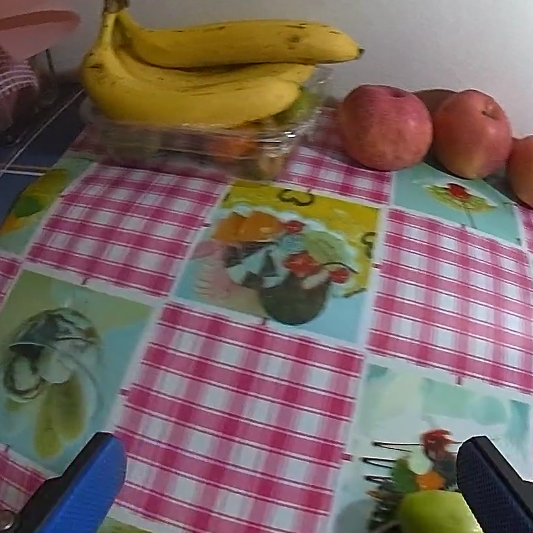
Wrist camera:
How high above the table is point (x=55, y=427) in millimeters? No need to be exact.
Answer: 0 millimeters
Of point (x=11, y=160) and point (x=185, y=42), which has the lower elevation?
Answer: Point (x=11, y=160)
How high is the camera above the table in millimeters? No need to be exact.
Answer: 210 millimeters
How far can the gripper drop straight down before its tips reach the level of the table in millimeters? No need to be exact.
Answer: 78 millimeters
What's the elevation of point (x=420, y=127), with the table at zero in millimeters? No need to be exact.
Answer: 42 millimeters
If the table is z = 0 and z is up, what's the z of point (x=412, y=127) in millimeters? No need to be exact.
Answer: 43 millimeters
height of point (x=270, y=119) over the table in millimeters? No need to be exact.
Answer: 46 millimeters
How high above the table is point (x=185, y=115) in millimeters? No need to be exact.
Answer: 53 millimeters
